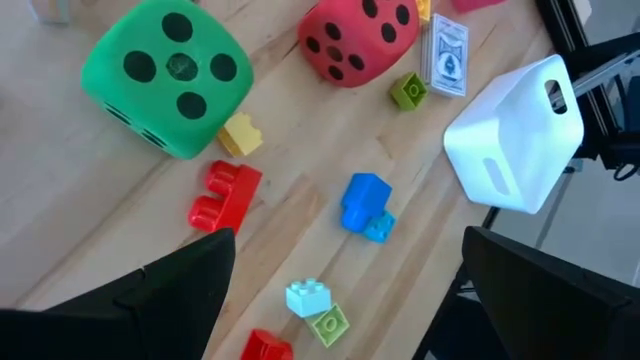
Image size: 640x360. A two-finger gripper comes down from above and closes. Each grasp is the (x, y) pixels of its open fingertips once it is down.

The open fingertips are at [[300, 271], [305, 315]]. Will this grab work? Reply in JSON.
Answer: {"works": true}

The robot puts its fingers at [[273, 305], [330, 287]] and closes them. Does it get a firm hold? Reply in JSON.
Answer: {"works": true}

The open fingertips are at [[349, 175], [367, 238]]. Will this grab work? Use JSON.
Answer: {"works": false, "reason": "slips"}

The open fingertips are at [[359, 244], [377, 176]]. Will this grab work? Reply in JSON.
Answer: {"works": true}

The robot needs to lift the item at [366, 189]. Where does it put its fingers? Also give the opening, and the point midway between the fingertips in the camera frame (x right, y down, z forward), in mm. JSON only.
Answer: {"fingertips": [[361, 248], [372, 168]], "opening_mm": 89, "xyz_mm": [48, 28, 356]}

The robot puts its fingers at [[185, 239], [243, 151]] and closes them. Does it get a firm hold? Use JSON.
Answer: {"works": false, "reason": "blocked"}

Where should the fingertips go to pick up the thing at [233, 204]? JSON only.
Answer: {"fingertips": [[186, 183], [251, 209]]}

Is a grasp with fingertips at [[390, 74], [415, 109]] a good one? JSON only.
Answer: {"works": true}

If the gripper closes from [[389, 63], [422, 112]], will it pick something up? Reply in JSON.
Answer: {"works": true}

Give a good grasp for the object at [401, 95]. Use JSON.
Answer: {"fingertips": [[387, 74], [417, 112]]}

